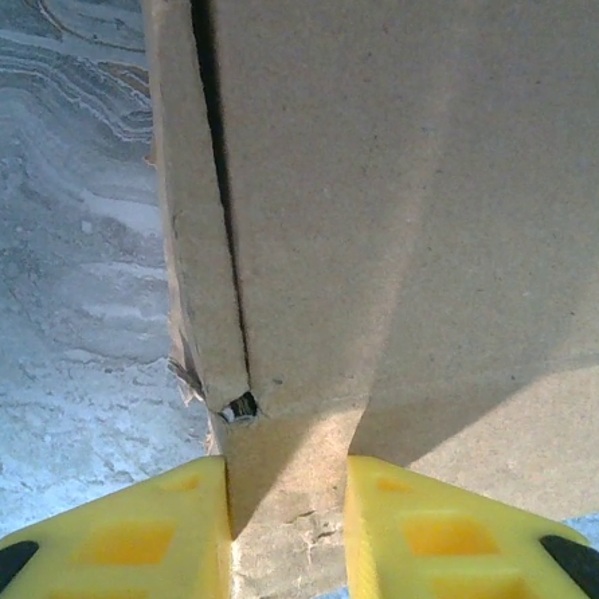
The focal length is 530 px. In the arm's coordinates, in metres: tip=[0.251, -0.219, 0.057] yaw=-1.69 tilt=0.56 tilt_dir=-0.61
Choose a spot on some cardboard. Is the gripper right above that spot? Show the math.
Cardboard: pixel (459, 186)
Going straight down, the gripper lands at: (283, 486)
Error right in the picture ≈ 0.027 m
Error up in the picture ≈ 0.052 m
Picture right, in the arm's axes = (cos(yaw), sin(yaw)) = (cos(-1.69), sin(-1.69)) = (-0.119, -0.993)
Picture up, in the arm's axes = (-sin(yaw), cos(yaw)) = (0.993, -0.119)
Move = error right × picture right + error up × picture up = 0.027 × (-0.119, -0.993) + 0.052 × (0.993, -0.119) = (0.048, -0.033) m
Target = tip + move = (0.251, -0.219) + (0.048, -0.033) = (0.299, -0.252) m
Distance to move = √(0.048² + (-0.033)²) = 0.058 m
Lined up (within 0.02 m)? 0.058 ≥ 0.02, so no
